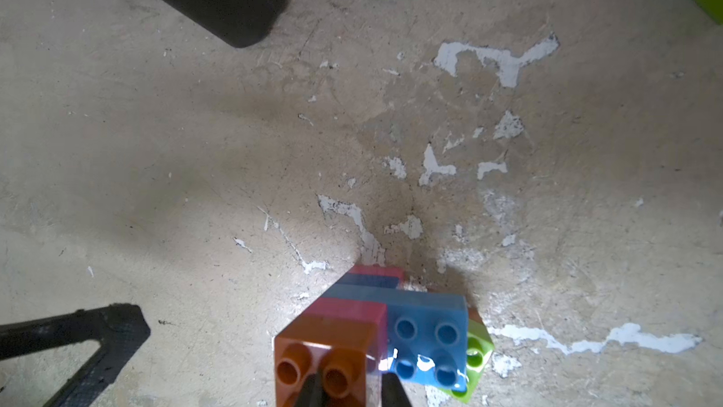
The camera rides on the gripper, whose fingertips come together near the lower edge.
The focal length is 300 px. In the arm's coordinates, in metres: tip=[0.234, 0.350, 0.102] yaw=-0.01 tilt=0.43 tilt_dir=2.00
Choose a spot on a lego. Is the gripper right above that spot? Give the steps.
Lego: at (428, 318)
Where the gripper would land: (351, 392)
Offset right in the picture: about 0.025 m
Offset up in the picture: about 0.011 m
Picture right, in the arm's axes = (cos(yaw), sin(yaw)) = (cos(-0.01), sin(-0.01)) = (1.000, -0.010)
Picture up, in the arm's axes = (-sin(yaw), cos(yaw)) = (0.010, 1.000)
Move = offset right * picture right + offset up * picture up = 0.025 * (1.000, -0.010) + 0.011 * (0.010, 1.000) = (0.025, 0.011) m
Target = tip + move = (0.234, 0.350) + (0.025, 0.011) = (0.259, 0.361) m
Length of the move = sqrt(0.025^2 + 0.011^2) = 0.027 m
Lined up (within 0.02 m)? 0.027 >= 0.02, so no
